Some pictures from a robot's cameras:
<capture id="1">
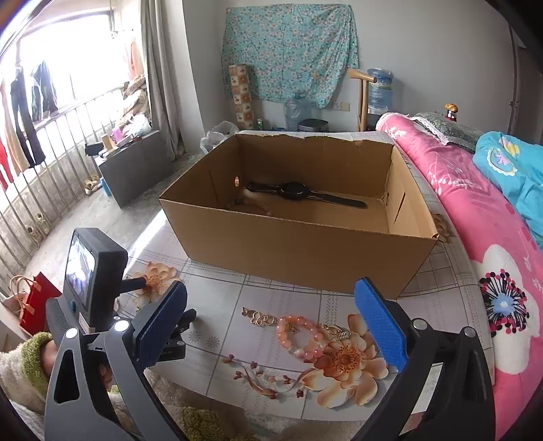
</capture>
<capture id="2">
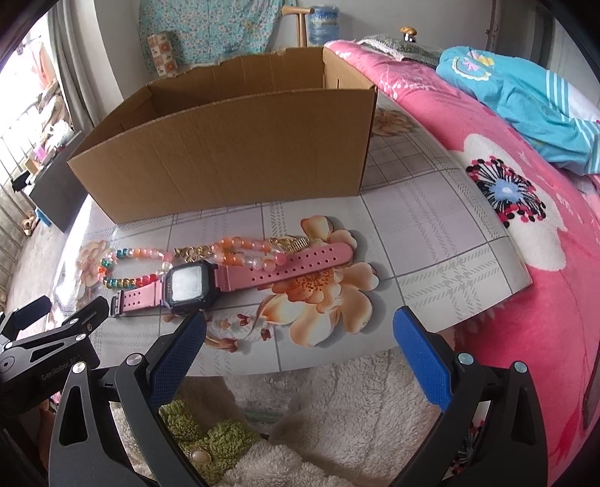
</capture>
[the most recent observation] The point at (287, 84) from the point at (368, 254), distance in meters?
Roughly 0.28 meters.
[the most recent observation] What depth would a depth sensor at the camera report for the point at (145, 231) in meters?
Roughly 0.20 meters.
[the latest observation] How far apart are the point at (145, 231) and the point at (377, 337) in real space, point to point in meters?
Roughly 0.23 meters.
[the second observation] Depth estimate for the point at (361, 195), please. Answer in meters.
Roughly 0.20 meters.
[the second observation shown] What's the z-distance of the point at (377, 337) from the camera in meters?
Roughly 0.13 meters.
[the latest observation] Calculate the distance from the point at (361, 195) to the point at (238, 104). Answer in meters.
Roughly 0.13 meters.
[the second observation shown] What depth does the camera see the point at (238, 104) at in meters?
Roughly 0.11 meters.
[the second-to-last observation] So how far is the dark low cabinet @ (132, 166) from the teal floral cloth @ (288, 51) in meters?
Roughly 1.71 meters.
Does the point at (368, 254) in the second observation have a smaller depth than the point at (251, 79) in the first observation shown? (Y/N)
Y.
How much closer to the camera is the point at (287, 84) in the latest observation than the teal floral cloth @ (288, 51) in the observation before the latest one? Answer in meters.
1.19 meters.
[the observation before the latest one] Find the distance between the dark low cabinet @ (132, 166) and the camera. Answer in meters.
Roughly 1.27 meters.
